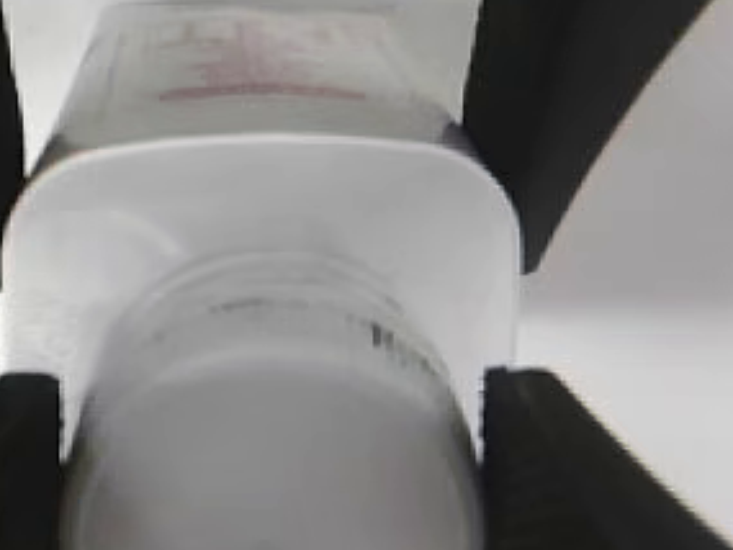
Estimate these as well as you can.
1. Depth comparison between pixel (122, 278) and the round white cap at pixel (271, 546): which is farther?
Pixel (122, 278), I'd say.
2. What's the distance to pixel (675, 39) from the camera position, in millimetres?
Estimated at 126 mm.
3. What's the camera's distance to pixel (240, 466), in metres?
0.112 m, roughly.
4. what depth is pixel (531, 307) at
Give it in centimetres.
24.3 cm or so.
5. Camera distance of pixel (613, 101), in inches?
5.2 in.
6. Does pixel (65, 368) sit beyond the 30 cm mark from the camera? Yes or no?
no
